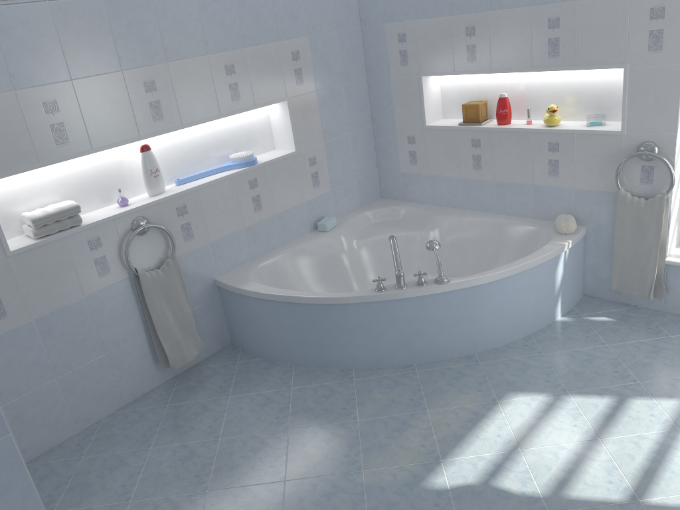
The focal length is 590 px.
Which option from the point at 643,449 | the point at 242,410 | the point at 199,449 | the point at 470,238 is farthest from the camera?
the point at 470,238

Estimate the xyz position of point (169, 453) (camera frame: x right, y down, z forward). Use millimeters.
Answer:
(-802, 929, 2761)

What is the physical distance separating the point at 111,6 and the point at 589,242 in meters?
2.83

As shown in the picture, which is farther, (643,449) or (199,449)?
(199,449)

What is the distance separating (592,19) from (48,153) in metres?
2.72

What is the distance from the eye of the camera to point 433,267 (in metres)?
3.89

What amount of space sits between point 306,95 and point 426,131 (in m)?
0.84

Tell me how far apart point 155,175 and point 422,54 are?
6.00 feet

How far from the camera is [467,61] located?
3539 millimetres

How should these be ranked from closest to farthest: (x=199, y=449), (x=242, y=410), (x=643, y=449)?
(x=643, y=449) < (x=199, y=449) < (x=242, y=410)

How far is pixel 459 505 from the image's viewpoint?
2.25 metres

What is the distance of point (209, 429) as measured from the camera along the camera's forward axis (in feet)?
9.44

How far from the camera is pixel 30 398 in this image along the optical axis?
2804 mm

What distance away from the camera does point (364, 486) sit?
2403 millimetres

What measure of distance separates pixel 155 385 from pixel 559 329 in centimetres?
227

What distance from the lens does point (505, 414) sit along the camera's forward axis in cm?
269

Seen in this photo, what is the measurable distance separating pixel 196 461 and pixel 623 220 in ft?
8.22

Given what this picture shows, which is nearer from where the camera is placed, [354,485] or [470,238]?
[354,485]

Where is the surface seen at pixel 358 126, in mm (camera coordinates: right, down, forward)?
(133, -901, 4131)

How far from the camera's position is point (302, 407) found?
116 inches

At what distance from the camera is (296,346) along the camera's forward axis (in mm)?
3249

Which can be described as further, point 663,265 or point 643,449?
point 663,265

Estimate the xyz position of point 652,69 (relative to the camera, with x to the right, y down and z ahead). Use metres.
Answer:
(1.53, -0.91, 2.88)
